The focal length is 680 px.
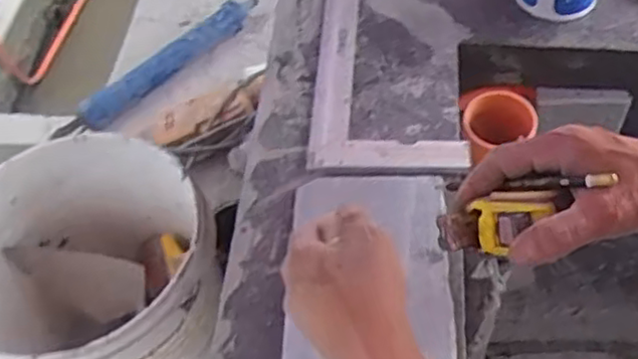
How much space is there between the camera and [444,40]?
80.8 centimetres

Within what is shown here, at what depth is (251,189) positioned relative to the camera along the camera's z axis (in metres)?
0.718

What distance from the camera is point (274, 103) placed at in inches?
30.46

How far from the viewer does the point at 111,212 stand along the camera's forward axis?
1022 millimetres

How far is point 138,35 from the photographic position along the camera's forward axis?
1576 millimetres

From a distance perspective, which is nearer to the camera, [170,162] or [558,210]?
[558,210]

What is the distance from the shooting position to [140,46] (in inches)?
62.27

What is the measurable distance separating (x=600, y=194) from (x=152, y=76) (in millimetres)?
1169

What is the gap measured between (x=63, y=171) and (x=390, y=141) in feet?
1.497

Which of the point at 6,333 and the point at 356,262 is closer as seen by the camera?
the point at 356,262

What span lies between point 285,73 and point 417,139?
0.597 feet

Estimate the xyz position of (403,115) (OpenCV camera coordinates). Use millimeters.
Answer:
(95, -72, 749)

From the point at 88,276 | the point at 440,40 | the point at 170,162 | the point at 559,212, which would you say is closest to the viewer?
the point at 559,212

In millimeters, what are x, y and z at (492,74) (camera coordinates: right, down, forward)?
(222, -134, 846)

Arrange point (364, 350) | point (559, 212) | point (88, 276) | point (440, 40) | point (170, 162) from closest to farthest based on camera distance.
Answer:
point (364, 350)
point (559, 212)
point (440, 40)
point (170, 162)
point (88, 276)

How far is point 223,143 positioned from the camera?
4.084 ft

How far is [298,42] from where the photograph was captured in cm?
83.1

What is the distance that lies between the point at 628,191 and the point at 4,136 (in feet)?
7.526

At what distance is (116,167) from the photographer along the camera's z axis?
0.945 metres

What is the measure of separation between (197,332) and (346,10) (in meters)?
0.438

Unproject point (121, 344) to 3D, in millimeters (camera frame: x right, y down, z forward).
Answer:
(-209, 176, 770)

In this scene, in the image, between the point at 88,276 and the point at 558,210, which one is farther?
the point at 88,276

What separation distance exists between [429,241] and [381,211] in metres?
0.058
